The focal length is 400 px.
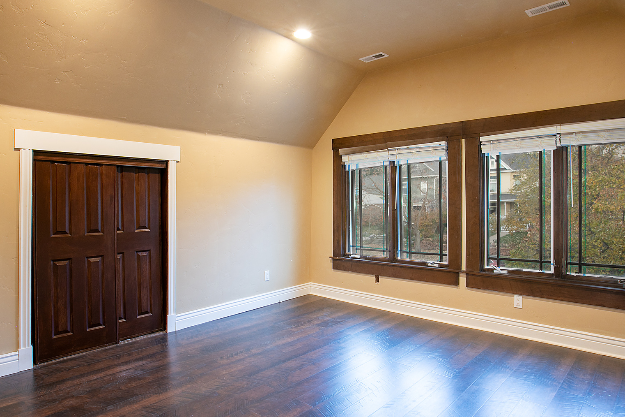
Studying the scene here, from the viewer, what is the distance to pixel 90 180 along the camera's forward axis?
3.66 meters

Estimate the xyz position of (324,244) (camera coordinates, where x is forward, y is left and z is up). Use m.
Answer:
(5.65, -0.17, -0.53)

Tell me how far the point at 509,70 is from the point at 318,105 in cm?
223

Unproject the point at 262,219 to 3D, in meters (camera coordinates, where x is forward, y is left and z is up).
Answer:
(5.11, 0.63, -0.15)

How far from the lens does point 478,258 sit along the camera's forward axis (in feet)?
13.4

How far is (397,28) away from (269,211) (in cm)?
263

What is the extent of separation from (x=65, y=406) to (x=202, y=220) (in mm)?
2215

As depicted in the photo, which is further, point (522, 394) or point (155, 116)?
point (155, 116)

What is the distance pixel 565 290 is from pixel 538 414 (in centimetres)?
155

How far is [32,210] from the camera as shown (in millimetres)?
3298

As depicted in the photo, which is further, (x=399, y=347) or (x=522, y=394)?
(x=399, y=347)

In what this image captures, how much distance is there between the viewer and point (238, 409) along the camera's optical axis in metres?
2.54

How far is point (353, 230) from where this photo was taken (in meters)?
5.43

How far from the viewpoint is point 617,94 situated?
333 centimetres

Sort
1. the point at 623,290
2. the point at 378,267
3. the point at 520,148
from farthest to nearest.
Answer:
the point at 378,267, the point at 520,148, the point at 623,290

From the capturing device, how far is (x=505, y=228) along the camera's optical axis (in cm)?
399

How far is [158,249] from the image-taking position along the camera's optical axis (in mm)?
4159

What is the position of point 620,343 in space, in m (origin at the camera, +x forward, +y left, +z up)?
(3.25, -2.63, -1.15)

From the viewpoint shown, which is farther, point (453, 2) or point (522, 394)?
point (453, 2)

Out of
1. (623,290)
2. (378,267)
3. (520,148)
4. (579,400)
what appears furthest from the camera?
(378,267)

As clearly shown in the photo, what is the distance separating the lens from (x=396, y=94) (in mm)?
4852

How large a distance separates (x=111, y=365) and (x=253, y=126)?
9.49 ft

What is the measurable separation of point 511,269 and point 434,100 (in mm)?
2021
